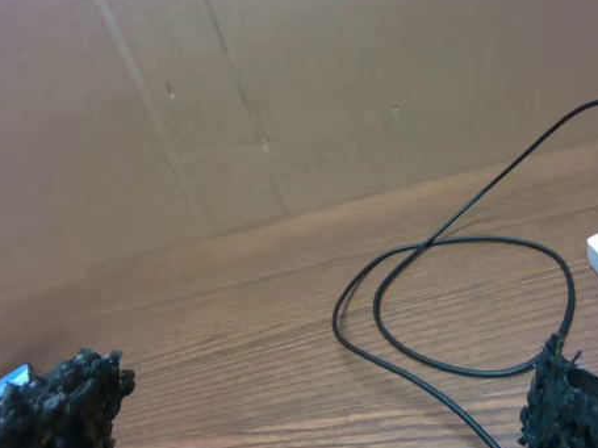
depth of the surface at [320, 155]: 61.7 cm
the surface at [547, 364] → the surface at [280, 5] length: 55.0 cm
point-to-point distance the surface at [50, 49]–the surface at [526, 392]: 69.4 cm
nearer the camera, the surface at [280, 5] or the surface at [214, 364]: The surface at [214, 364]
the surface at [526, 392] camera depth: 27.1 cm
